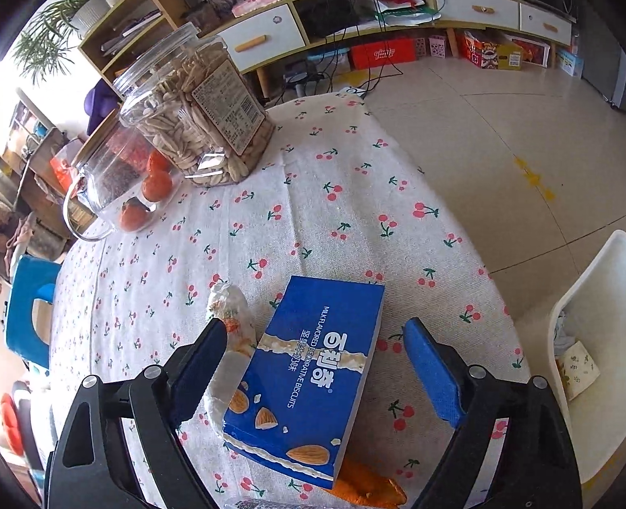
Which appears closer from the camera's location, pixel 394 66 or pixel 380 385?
pixel 380 385

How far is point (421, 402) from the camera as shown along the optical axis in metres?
0.105

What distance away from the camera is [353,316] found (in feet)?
0.380

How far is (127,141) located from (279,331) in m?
0.252

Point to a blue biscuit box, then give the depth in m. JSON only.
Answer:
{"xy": [316, 372], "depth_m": 0.100}

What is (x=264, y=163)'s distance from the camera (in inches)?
8.49

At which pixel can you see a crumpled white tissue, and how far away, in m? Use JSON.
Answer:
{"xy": [231, 335], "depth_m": 0.122}

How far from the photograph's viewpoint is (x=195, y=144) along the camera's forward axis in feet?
0.603

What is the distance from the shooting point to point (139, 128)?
0.160 meters

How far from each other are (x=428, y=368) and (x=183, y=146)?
0.236 m

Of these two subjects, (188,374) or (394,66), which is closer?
(188,374)

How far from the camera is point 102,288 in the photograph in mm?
237

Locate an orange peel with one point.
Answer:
(368,489)

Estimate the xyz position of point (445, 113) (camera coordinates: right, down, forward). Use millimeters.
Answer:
(399, -428, 585)

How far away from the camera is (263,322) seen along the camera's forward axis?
152mm

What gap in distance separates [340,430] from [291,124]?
0.836ft

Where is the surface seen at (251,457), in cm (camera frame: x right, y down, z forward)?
(-3.0, 9.6, 8.7)

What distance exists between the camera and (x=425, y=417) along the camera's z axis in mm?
100

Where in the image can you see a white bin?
(586, 315)

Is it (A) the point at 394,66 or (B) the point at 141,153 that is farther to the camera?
(A) the point at 394,66

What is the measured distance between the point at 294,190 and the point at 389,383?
5.86 inches
